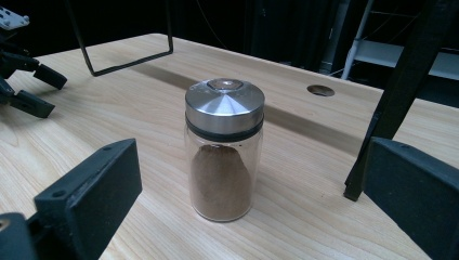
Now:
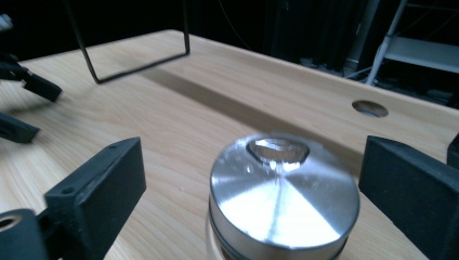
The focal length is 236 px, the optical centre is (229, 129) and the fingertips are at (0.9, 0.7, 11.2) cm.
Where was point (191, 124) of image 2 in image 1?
[175, 103]
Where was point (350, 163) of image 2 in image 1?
[298, 126]
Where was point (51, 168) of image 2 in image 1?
[64, 134]
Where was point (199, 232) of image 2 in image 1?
[183, 169]
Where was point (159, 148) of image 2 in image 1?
[150, 120]
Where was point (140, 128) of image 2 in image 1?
[133, 106]
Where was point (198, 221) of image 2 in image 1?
[182, 162]
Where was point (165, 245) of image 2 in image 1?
[157, 176]
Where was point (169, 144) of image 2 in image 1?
[158, 117]
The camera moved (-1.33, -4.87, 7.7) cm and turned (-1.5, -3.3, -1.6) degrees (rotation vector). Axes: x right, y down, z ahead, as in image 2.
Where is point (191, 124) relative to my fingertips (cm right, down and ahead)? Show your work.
Same point in image 1: (175, 103)
Lens distortion: small
Corrected for the turn = (175, 103) rotated by (1.5, 3.3, 1.6) degrees = (190, 96)
Shift in y = 96 − 124 = -28 px
Pixels from centre = 96 − 129 = -33 px
Depth = (focal length × move down − pixels from centre × move ahead) ÷ shift = (236 × (-4.87) − (-33) × 7.7) ÷ (-28) = (-1149.32 − (-254.1)) ÷ (-28) = -895.22 ÷ (-28) = 32.0 cm
Right of the camera = (x − centre x) × depth ÷ focal length = (191 − 229) × 32.0 ÷ 236 = -5.2 cm
Down from the camera = (y − centre y) × depth ÷ focal length = (124 − 129) × 32.0 ÷ 236 = -0.7 cm
From the fingertips = (right, down, depth) − fingertips = (-5.2, -0.7, 32.0) − (0.9, 0.7, 11.2) = (-6.1, -1.4, 20.8) cm
Between the fingers? no
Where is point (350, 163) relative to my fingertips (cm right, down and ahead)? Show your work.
Same point in image 1: (298, 126)
Lens distortion: small
Corrected for the turn = (298, 126) rotated by (1.5, 3.3, 1.6) degrees = (313, 122)
Shift in y = 122 − 163 = -41 px
Pixels from centre = 122 − 129 = -7 px
Depth = (focal length × move down − pixels from centre × move ahead) ÷ shift = (236 × (-4.87) − (-7) × 7.7) ÷ (-41) = (-1149.32 − (-53.9)) ÷ (-41) = -1095.42 ÷ (-41) = 26.7 cm
Right of the camera = (x − centre x) × depth ÷ focal length = (350 − 229) × 26.7 ÷ 236 = 13.7 cm
Down from the camera = (y − centre y) × depth ÷ focal length = (163 − 129) × 26.7 ÷ 236 = 3.8 cm
From the fingertips = (right, down, depth) − fingertips = (13.7, 3.8, 26.7) − (0.9, 0.7, 11.2) = (12.8, 3.1, 15.5) cm
Between the fingers? no
